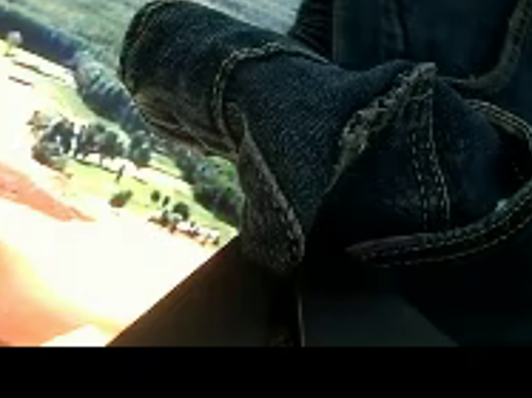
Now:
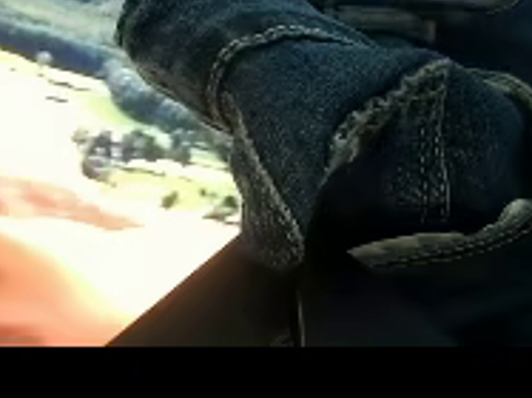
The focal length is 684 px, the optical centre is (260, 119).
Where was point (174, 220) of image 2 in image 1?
[125, 219]
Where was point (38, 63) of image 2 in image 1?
[6, 43]
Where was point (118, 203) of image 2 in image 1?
[69, 194]
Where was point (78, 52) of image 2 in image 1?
[50, 38]
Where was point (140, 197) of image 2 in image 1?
[93, 192]
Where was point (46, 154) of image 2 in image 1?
[3, 135]
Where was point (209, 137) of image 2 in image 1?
[169, 143]
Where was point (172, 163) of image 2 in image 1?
[127, 163]
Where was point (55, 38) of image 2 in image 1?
[28, 20]
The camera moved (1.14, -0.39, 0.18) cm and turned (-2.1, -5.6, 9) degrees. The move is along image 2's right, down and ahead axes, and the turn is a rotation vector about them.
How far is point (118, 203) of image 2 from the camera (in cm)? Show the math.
In image 1: (69, 194)
Lens distortion: small
Corrected for the turn = (69, 194) rotated by (2.1, 5.6, -9) degrees = (151, 191)
Shift in x = 151 - 118 = 33 px
Pixels from centre = 151 - 260 = -109 px
Depth = (focal length · move right - pixels from centre · move ahead) / shift = (684 · 1.14 - (-109) · 0.18) / 33 = (779.76 - (-19.62)) / 33 = 799.38 / 33 = 24.2 cm
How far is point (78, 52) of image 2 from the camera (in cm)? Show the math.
In image 1: (50, 38)
Lens distortion: small
Corrected for the turn = (50, 38) rotated by (2.1, 5.6, -9) degrees = (109, 43)
Shift in x = 109 - 78 = 31 px
Pixels from centre = 109 - 260 = -151 px
Depth = (focal length · move right - pixels from centre · move ahead) / shift = (684 · 1.14 - (-151) · 0.18) / 31 = (779.76 - (-27.18)) / 31 = 806.94 / 31 = 26.0 cm
